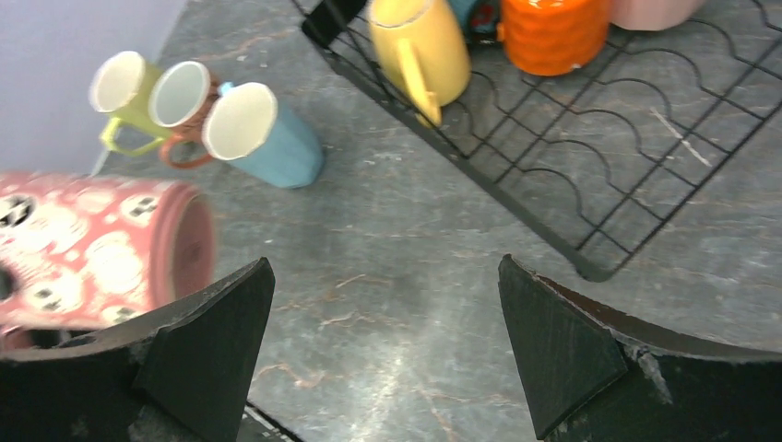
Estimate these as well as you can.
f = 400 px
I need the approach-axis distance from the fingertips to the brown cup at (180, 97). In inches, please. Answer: About 12.1 inches.
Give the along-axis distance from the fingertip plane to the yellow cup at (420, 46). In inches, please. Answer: The yellow cup at (420, 46) is 9.4 inches ahead.
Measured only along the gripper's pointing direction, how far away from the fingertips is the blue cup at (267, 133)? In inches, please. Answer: Close to 8.2 inches.
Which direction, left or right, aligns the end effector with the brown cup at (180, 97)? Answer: Easy: left.
